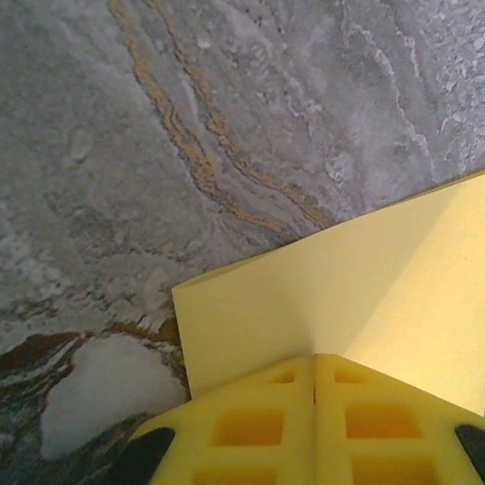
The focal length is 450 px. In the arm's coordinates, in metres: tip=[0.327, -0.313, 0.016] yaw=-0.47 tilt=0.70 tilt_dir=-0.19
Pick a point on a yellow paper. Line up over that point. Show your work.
Yellow paper: pixel (388, 289)
Where the gripper would land: (306, 377)
Error right in the picture ≈ 0.024 m
Error up in the picture ≈ 0.012 m
Picture right, in the arm's axes = (cos(yaw), sin(yaw)) = (cos(-0.47), sin(-0.47)) = (0.892, -0.453)
Picture up, in the arm's axes = (-sin(yaw), cos(yaw)) = (0.453, 0.892)
Move = error right * picture right + error up * picture up = 0.024 * (0.892, -0.453) + 0.012 * (0.453, 0.892) = (0.027, 0.000) m
Target = tip + move = (0.327, -0.313) + (0.027, 0.000) = (0.354, -0.313) m
Length of the move = sqrt(0.027^2 + 0.000^2) = 0.027 m
Already lined up (within 0.02 m)? 0.027 >= 0.02, so no
